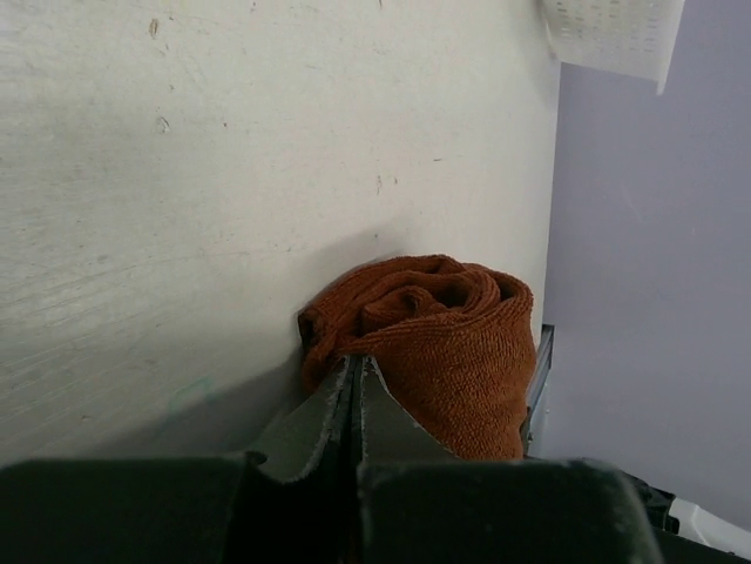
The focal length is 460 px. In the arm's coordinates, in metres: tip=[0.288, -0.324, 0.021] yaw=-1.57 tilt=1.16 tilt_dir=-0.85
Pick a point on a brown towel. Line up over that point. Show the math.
Brown towel: pixel (441, 322)
Where the gripper would land: (357, 361)
Gap right in the image ≈ 0.007 m
Gap up in the image ≈ 0.014 m
Image right, in the arm's axes = (cos(yaw), sin(yaw)) = (cos(-1.57), sin(-1.57)) = (0.001, -1.000)
Image up, in the arm's axes = (-sin(yaw), cos(yaw)) = (1.000, 0.001)
Move = gap right · image right + gap up · image up = 0.007 · (0.001, -1.000) + 0.014 · (1.000, 0.001) = (0.014, -0.007) m
Goal = tip + move = (0.288, -0.324) + (0.014, -0.007) = (0.302, -0.331) m
Length of the move = √(0.014² + (-0.007)²) = 0.016 m
Lined up to begin with (within 0.02 m)? 0.016 < 0.02, so yes
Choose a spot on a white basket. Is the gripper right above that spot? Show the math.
White basket: pixel (618, 35)
Where the gripper would land: (357, 361)
Gap right in the image ≈ 0.336 m
Gap up in the image ≈ 0.186 m
Image right, in the arm's axes = (cos(yaw), sin(yaw)) = (cos(-1.57), sin(-1.57)) = (0.001, -1.000)
Image up, in the arm's axes = (-sin(yaw), cos(yaw)) = (1.000, 0.001)
Move = gap right · image right + gap up · image up = 0.336 · (0.001, -1.000) + 0.186 · (1.000, 0.001) = (0.186, -0.336) m
Goal = tip + move = (0.288, -0.324) + (0.186, -0.336) = (0.474, -0.660) m
Length of the move = √(0.186² + (-0.336)²) = 0.384 m
Lined up (within 0.02 m)? 0.384 ≥ 0.02, so no
